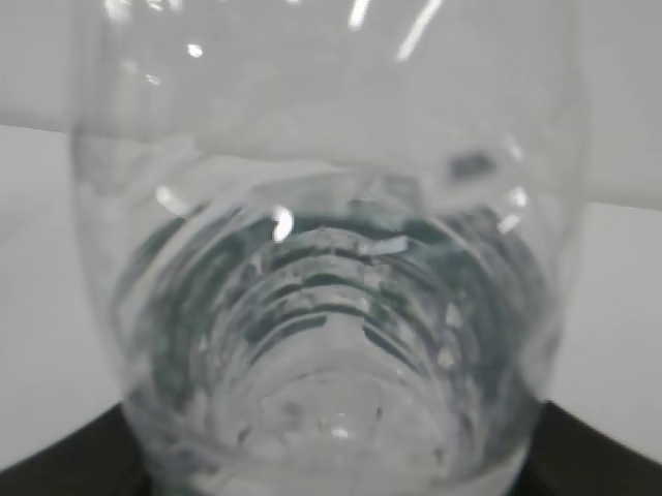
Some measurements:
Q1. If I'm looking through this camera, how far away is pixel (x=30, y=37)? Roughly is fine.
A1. 0.48 m, roughly.

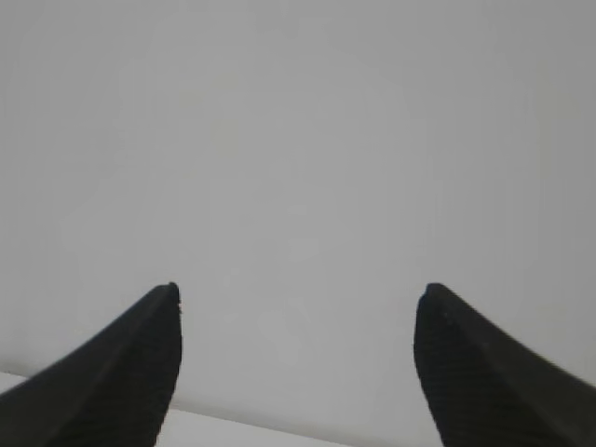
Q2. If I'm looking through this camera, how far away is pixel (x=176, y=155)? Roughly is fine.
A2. 0.54 m, roughly.

